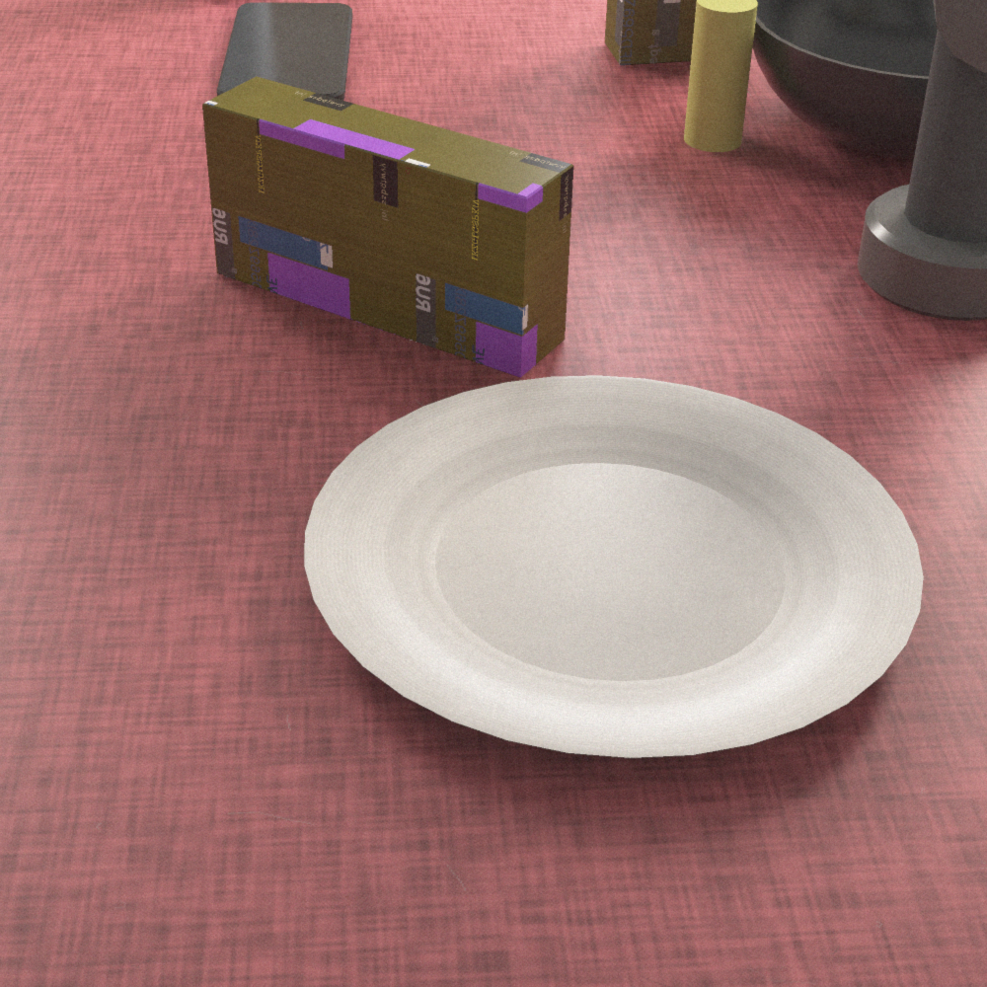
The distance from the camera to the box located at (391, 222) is 77 centimetres.
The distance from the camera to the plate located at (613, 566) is 65 centimetres.
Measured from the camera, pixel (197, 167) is 95 centimetres away.
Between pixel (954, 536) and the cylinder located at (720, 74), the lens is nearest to pixel (954, 536).
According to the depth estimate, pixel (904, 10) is 105 centimetres from the camera.
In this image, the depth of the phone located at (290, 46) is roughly 108 centimetres.
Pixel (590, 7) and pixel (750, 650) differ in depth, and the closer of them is pixel (750, 650).
